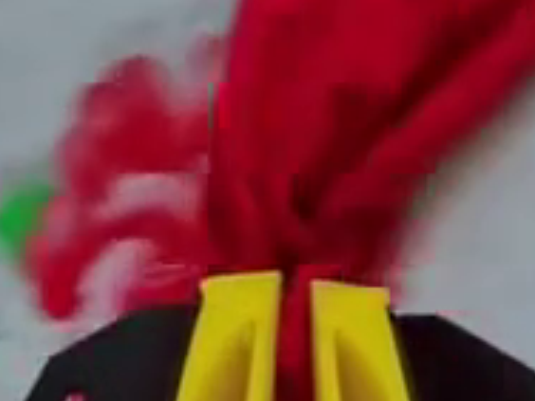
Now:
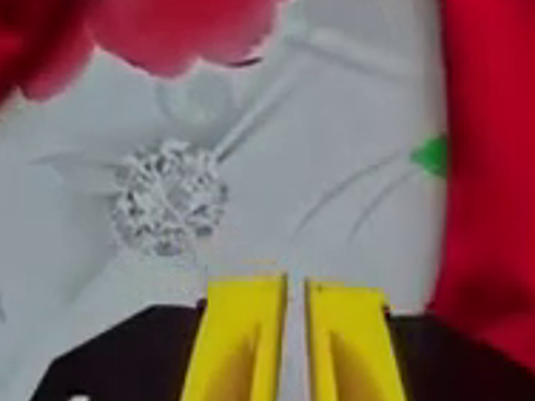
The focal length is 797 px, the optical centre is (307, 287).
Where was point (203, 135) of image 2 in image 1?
out of view
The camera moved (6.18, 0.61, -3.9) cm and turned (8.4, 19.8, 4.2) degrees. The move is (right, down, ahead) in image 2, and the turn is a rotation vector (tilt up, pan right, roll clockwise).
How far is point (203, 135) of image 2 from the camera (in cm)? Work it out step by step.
Same point in image 1: out of view, so can't triangulate
Depth by eye ≈ 20.3 cm
